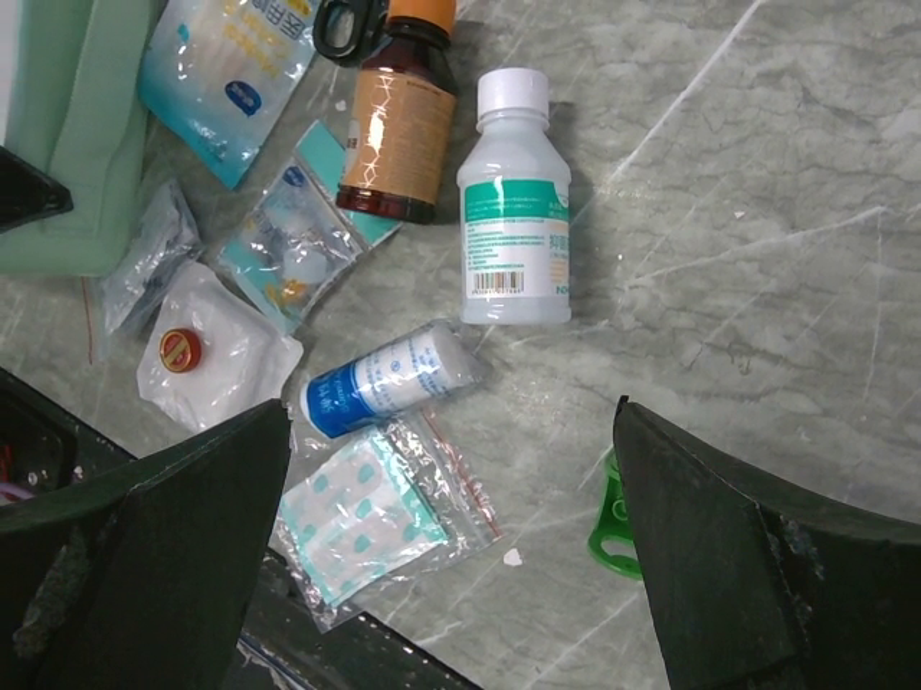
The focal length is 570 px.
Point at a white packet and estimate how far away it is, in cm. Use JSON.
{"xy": [248, 362], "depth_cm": 31.0}
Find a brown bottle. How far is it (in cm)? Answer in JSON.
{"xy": [407, 86], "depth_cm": 23.1}
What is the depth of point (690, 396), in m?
0.231
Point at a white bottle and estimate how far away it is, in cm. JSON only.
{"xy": [513, 178], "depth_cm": 21.2}
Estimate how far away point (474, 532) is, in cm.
27.3
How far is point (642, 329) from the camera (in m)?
0.237
